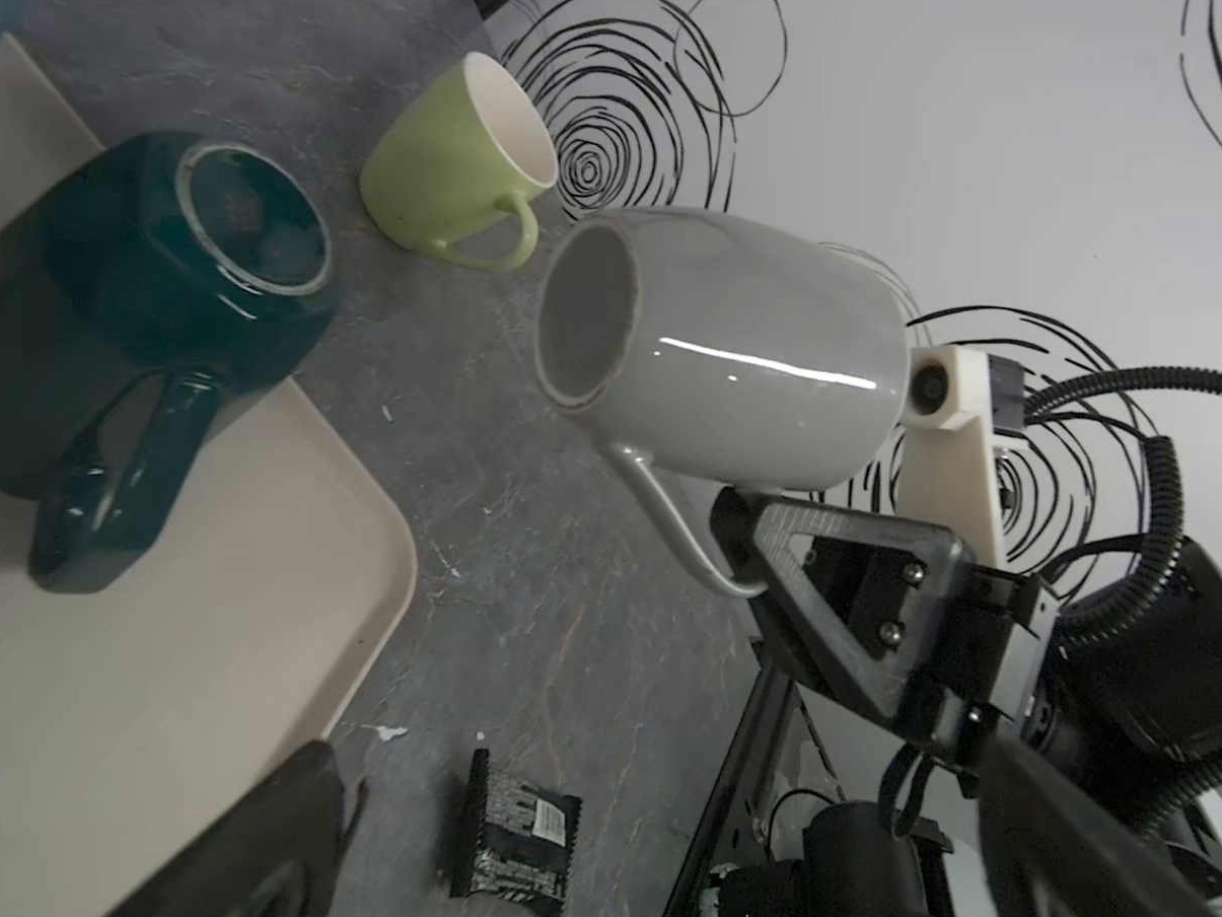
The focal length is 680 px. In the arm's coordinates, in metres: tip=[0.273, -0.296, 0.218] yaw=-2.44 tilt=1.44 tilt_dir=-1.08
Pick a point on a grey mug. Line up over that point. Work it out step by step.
Grey mug: pixel (721, 343)
Going straight down, the gripper lands: below the image
Offset right in the image: about 0.019 m
Offset up in the image: about 0.107 m
Image right, in the arm's axes = (cos(yaw), sin(yaw)) = (cos(-2.44), sin(-2.44)) = (-0.764, -0.645)
Image up, in the arm's axes = (-sin(yaw), cos(yaw)) = (0.645, -0.764)
Move = offset right * image right + offset up * image up = 0.019 * (-0.764, -0.645) + 0.107 * (0.645, -0.764) = (0.054, -0.094) m
Target = tip + move = (0.273, -0.296) + (0.054, -0.094) = (0.327, -0.390) m
Distance to move = sqrt(0.054^2 + (-0.094)^2) = 0.108 m
Lined up before moving (within 0.02 m)? 0.108 >= 0.02, so no
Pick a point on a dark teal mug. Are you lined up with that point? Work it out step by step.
Dark teal mug: pixel (140, 305)
Going straight down, the gripper lands: below the image
Offset right in the image: about -0.073 m
Offset up in the image: about 0.112 m
Image right, in the arm's axes = (cos(yaw), sin(yaw)) = (cos(-2.44), sin(-2.44)) = (-0.764, -0.645)
Image up, in the arm's axes = (-sin(yaw), cos(yaw)) = (0.645, -0.764)
Move = offset right * image right + offset up * image up = -0.073 * (-0.764, -0.645) + 0.112 * (0.645, -0.764) = (0.128, -0.038) m
Target = tip + move = (0.273, -0.296) + (0.128, -0.038) = (0.401, -0.334) m
Distance to move = sqrt(0.128^2 + (-0.038)^2) = 0.134 m
Lined up (within 0.02 m)? 0.134 >= 0.02, so no
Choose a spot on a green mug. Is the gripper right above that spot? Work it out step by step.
Green mug: pixel (458, 170)
Going straight down, the gripper lands: below the image
Offset right in the image: about -0.005 m
Offset up in the image: about 0.334 m
Image right, in the arm's axes = (cos(yaw), sin(yaw)) = (cos(-2.44), sin(-2.44)) = (-0.764, -0.645)
Image up, in the arm's axes = (-sin(yaw), cos(yaw)) = (0.645, -0.764)
Move = offset right * image right + offset up * image up = -0.005 * (-0.764, -0.645) + 0.334 * (0.645, -0.764) = (0.219, -0.252) m
Target = tip + move = (0.273, -0.296) + (0.219, -0.252) = (0.492, -0.548) m
Distance to move = sqrt(0.219^2 + (-0.252)^2) = 0.334 m
Lined up (within 0.02 m)? 0.334 >= 0.02, so no
